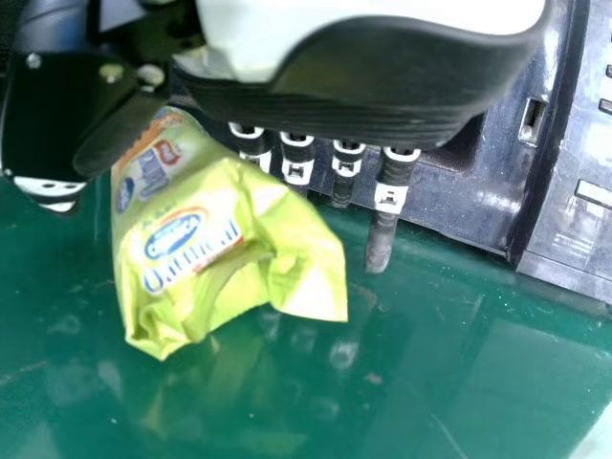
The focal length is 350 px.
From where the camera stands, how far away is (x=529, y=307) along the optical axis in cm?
15.0

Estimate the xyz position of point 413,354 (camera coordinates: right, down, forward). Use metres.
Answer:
(0.032, 0.050, 0.110)

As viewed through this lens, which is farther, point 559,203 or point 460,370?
point 559,203

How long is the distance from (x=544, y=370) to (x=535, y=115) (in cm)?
13.6

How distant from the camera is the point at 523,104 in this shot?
17.2cm

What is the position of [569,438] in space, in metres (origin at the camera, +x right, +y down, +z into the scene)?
(0.081, 0.075, 0.077)

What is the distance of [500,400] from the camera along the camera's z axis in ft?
0.307

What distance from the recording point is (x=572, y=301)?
0.528 feet

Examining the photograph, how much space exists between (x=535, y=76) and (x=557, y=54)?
1.9cm

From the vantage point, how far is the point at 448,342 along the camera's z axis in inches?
4.67

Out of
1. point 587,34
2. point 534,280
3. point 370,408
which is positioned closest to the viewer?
point 370,408

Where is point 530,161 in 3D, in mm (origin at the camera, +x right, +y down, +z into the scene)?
(121, -27, 177)

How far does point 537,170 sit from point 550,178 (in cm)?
2.3

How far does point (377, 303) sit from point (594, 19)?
0.581 ft

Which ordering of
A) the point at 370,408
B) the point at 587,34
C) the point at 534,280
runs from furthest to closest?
1. the point at 534,280
2. the point at 587,34
3. the point at 370,408

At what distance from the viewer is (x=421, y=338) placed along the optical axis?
11.9 cm

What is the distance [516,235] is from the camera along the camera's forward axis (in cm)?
18.4

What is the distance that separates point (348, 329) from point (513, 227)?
5.16 inches

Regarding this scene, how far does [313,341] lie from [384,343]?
25 mm

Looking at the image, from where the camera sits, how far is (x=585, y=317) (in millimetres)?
148

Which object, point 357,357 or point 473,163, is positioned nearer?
point 357,357

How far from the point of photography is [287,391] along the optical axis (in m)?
0.087
